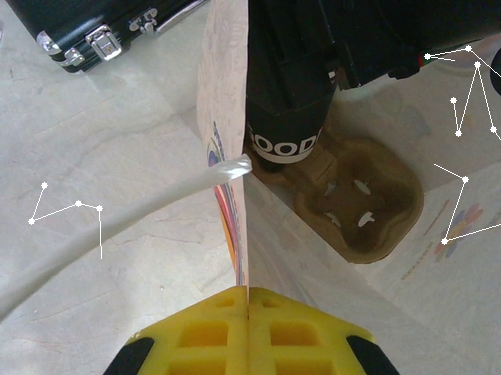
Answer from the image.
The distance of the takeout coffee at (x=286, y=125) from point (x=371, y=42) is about 9 centimeters.
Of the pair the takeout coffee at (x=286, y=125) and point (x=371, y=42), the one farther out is the takeout coffee at (x=286, y=125).
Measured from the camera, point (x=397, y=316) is 32 centimeters away.
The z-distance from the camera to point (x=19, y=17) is 30 centimeters.
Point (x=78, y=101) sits 36 centimeters from the camera.
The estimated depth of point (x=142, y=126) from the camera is 35 centimeters.
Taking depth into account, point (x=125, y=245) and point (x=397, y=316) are 30 centimeters apart.
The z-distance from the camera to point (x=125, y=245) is 34 centimeters.
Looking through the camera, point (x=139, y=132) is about 35 centimeters away.
